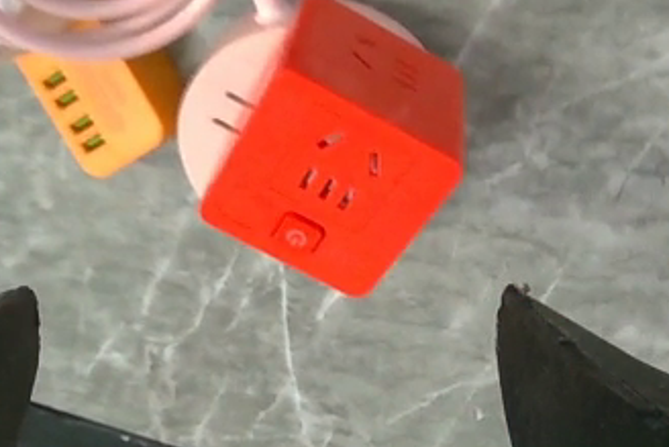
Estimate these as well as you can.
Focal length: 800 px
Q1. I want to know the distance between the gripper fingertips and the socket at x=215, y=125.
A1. 158 millimeters

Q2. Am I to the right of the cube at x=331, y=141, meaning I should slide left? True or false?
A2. False

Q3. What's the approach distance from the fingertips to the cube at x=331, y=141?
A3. 73 millimeters

